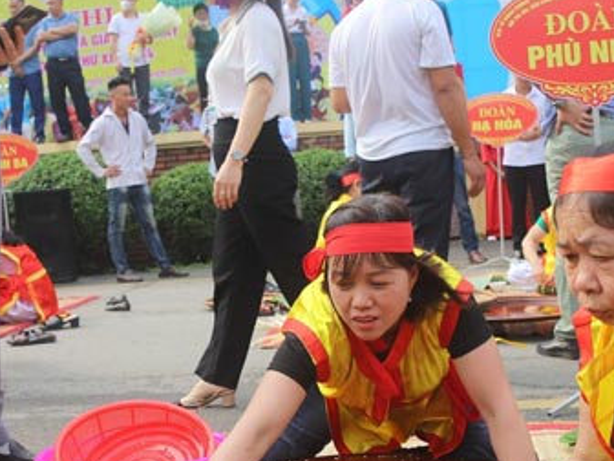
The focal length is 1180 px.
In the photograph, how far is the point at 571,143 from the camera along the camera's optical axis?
5.27m

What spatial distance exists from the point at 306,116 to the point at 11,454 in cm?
1145

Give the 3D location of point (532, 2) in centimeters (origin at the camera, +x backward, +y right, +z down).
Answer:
(-486, 91, -91)

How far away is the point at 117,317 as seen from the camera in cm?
841

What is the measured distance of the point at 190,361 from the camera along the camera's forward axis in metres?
6.30

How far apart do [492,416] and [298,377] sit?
1.56ft

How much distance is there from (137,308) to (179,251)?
11.0ft

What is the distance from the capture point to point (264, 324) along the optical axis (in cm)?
763

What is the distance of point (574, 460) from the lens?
2279 mm

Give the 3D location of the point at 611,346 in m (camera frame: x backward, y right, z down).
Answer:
(-2.19, 0.57, 0.22)

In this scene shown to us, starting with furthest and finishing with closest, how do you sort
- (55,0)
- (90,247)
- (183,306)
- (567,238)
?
(55,0) > (90,247) > (183,306) > (567,238)

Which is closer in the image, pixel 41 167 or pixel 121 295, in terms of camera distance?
pixel 121 295

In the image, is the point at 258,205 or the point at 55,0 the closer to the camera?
the point at 258,205

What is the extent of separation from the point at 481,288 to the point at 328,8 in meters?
8.32

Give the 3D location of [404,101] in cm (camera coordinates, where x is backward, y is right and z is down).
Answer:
(-458, 37, -49)

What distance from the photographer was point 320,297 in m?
2.96

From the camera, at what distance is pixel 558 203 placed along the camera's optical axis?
2.07 metres

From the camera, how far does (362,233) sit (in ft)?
9.16

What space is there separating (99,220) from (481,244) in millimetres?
3852

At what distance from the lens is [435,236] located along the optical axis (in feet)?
14.8

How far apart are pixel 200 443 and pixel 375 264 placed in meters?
0.92

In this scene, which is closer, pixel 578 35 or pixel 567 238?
pixel 567 238

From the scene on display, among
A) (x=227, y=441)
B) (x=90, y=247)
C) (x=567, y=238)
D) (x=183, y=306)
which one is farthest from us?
(x=90, y=247)
